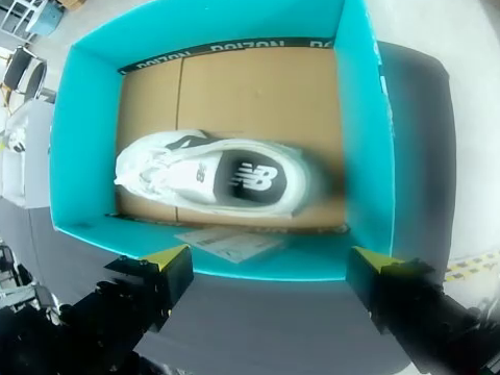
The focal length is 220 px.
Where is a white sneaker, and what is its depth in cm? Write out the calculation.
Pixel: (234, 177)
Edges: (213, 212), (225, 139)
Size in pixels = √((225 - 213)² + (212 - 139)²) = 74 px
Physical size ≈ 8.0 cm
Depth = focal length · physical size / size in pixels = 220 · 8.0 / 74 = 23.8 cm
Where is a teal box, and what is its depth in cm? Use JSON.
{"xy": [308, 5], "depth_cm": 20.3}
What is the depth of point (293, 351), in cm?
30.2
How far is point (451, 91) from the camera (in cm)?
27.8
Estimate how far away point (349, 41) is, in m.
0.210
